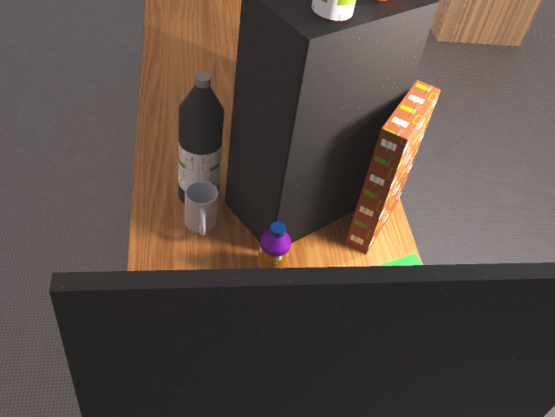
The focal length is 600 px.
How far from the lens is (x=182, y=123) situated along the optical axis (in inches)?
45.77

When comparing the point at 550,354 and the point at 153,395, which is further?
the point at 550,354

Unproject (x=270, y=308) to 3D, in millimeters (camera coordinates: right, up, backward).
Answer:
(-6, -96, -571)

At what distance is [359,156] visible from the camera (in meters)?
1.210

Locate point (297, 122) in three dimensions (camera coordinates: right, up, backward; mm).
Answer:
(33, 144, -1000)

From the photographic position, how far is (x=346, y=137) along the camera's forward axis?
113.0cm

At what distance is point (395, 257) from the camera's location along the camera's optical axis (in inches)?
50.50

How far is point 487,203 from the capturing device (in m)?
2.402

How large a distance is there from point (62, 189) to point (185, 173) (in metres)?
1.090

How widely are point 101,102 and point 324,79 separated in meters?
1.776

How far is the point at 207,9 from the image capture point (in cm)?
189.8

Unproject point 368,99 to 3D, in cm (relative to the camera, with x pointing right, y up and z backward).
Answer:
(16.8, 20.0, -109.1)

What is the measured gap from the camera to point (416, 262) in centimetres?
121.4

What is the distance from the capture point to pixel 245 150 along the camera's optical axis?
3.820ft

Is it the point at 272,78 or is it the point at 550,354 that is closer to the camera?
the point at 550,354

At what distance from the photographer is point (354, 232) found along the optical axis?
1.253 meters

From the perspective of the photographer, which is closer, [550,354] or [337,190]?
[550,354]

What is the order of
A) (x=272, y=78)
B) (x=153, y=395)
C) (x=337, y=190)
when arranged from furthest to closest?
(x=337, y=190) > (x=272, y=78) > (x=153, y=395)

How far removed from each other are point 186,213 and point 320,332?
67.8 centimetres

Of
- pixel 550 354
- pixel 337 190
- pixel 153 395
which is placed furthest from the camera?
pixel 337 190

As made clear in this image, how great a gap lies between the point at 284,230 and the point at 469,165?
1.662m

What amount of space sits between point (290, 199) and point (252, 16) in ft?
1.150

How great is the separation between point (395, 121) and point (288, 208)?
26.6 cm
